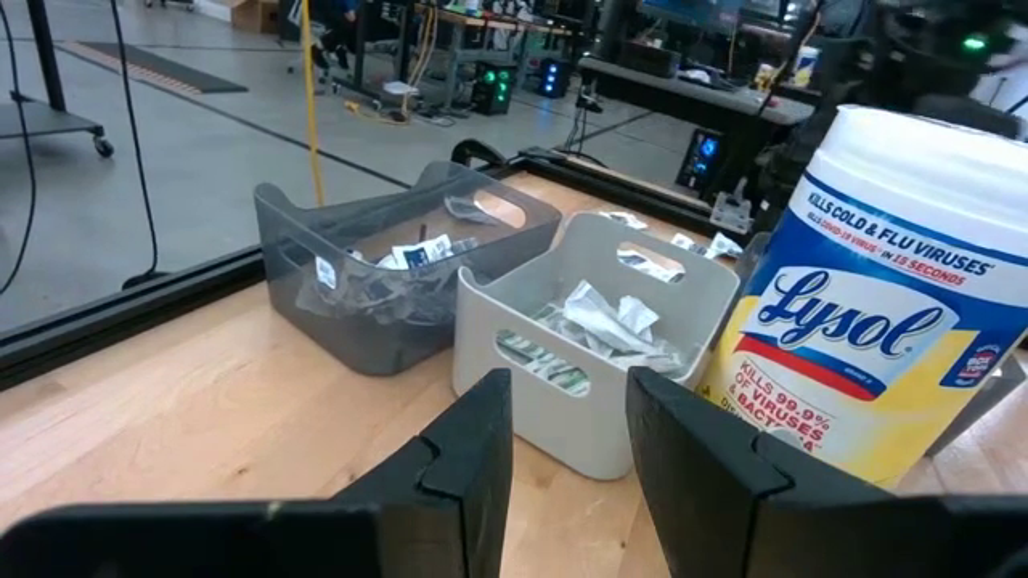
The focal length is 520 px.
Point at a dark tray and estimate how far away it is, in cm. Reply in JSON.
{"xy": [378, 275], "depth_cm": 28.0}
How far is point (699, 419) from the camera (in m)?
0.08
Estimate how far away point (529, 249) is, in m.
0.38
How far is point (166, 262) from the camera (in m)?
1.66
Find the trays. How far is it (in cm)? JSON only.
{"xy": [572, 434], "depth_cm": 28.5}
